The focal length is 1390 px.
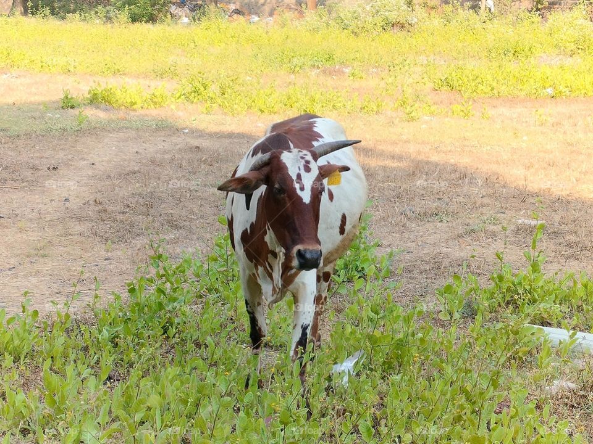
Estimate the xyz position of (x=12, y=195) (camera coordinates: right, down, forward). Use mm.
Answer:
(-3015, -285, 14766)

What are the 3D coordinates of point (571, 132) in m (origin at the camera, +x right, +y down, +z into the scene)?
(4.01, -1.31, 20.31)

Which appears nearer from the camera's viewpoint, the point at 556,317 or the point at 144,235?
the point at 556,317

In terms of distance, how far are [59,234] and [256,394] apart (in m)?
6.27

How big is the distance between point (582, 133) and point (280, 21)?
23975 mm

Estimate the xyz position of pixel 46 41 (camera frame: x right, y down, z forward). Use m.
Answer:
(-6.29, -4.54, 34.97)

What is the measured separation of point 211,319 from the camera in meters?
8.79

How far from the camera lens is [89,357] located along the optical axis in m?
7.88

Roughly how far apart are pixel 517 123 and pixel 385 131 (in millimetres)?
2262

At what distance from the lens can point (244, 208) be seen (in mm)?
7547

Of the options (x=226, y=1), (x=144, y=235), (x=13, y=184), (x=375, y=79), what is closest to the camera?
(x=144, y=235)

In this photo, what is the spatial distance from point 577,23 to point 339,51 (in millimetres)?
5906

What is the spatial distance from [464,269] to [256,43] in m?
24.9

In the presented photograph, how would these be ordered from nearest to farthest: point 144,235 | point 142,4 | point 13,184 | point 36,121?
point 144,235, point 13,184, point 36,121, point 142,4

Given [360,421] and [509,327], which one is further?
[509,327]

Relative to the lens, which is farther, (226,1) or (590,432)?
(226,1)

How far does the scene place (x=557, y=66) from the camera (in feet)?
91.9

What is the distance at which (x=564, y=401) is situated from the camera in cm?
737

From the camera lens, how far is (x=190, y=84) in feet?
80.1

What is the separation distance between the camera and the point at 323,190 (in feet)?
22.9

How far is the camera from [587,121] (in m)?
21.3

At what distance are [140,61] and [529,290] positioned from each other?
21663 millimetres

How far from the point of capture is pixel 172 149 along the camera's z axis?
1841cm
